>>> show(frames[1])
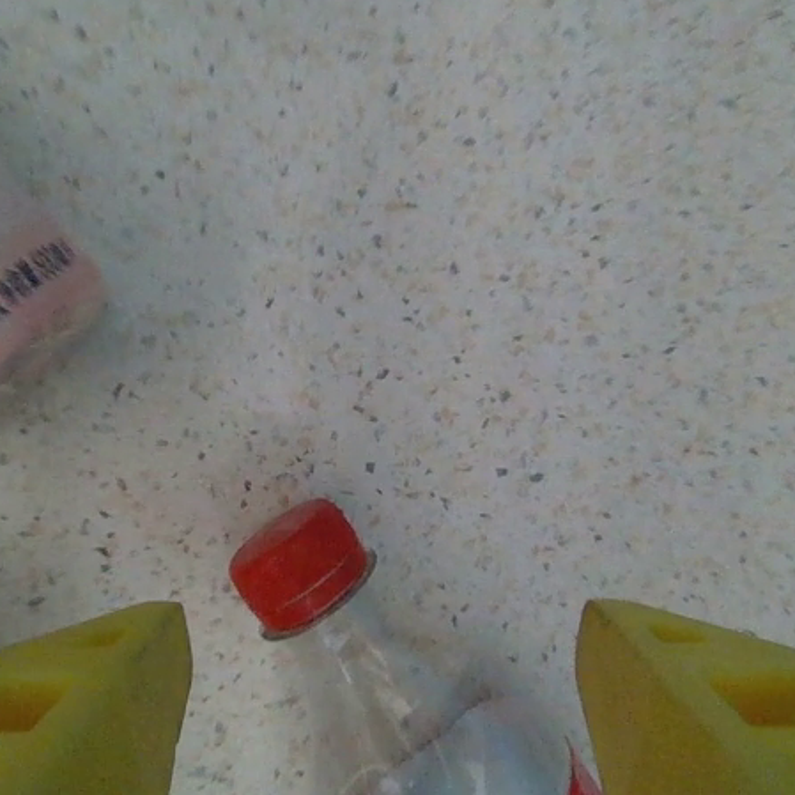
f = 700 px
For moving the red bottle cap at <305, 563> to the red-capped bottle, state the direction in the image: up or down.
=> down
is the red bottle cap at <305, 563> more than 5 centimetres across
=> no
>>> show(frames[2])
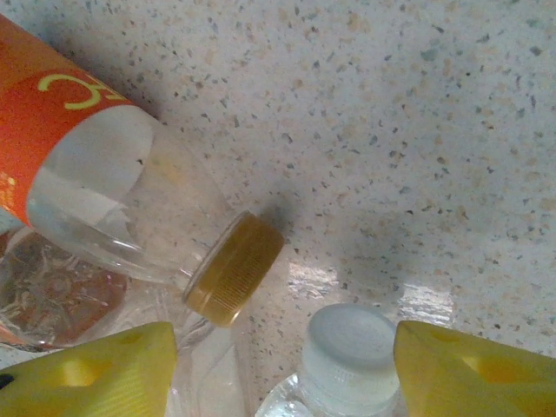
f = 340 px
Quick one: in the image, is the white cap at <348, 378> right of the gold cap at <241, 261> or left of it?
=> right
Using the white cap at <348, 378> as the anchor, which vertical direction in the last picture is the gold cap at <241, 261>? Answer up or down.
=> up
